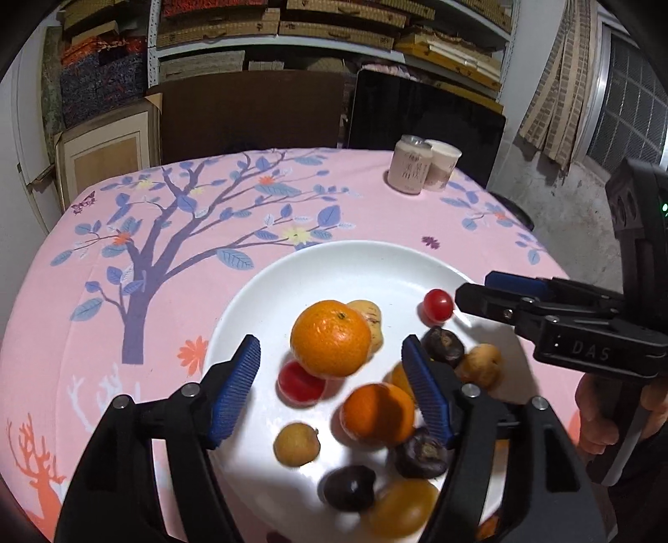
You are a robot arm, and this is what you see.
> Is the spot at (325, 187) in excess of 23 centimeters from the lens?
Yes.
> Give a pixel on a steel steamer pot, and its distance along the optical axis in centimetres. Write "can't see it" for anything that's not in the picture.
can't see it
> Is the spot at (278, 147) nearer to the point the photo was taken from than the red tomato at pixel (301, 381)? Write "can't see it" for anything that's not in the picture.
No.
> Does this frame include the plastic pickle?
No.
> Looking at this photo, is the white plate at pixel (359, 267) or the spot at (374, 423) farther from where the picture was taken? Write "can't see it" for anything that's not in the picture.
The white plate at pixel (359, 267).
